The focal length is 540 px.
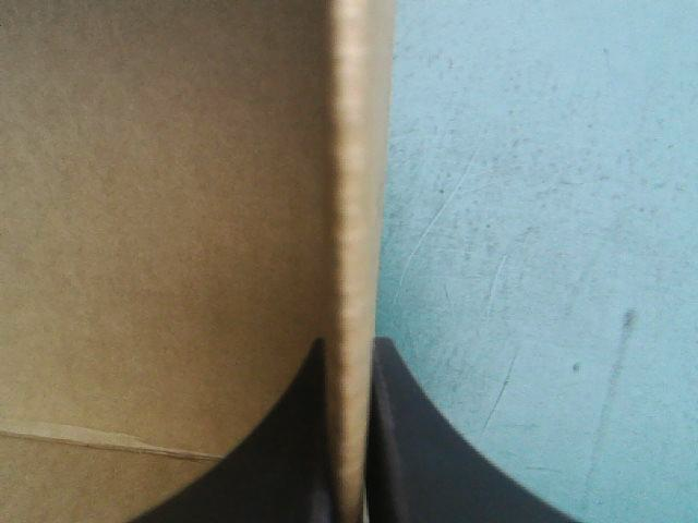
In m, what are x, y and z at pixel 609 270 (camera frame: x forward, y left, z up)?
(0.289, -0.139, -0.018)

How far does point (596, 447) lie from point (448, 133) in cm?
18.2

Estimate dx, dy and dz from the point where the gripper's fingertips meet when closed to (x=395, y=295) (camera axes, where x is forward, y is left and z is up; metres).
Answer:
(0.168, -0.024, 0.000)

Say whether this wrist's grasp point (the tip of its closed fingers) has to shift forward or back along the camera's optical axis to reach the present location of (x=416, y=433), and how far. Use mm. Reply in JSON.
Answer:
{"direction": "back", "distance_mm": 41}

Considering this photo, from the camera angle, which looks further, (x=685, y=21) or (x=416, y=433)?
(x=685, y=21)

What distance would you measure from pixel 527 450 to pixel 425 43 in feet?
0.741

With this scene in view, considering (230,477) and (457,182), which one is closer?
(230,477)

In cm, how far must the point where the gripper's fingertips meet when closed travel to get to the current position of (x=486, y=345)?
18.2

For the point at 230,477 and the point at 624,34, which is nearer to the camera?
the point at 230,477

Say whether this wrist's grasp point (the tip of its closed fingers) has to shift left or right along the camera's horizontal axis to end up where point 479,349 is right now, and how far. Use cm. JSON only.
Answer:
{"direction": "right", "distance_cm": 6.8}

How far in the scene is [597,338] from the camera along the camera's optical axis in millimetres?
286

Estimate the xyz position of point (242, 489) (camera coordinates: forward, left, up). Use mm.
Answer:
(66, 13, -31)

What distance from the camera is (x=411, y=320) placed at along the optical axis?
28.9 cm

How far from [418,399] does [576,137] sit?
9.64 inches

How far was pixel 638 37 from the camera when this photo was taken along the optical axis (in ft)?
0.978

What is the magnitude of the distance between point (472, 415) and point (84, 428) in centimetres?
18.4

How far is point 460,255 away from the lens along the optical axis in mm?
291

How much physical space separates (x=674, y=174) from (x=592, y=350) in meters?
0.104

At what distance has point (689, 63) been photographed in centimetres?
29.6

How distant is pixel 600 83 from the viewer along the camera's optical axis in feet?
0.973

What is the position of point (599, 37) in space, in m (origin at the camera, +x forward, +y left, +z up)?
(0.299, -0.138, 0.109)

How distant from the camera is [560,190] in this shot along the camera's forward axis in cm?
29.3

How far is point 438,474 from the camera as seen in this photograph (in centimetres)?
7.0

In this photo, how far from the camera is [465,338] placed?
28.8 centimetres

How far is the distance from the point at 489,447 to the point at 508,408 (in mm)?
23
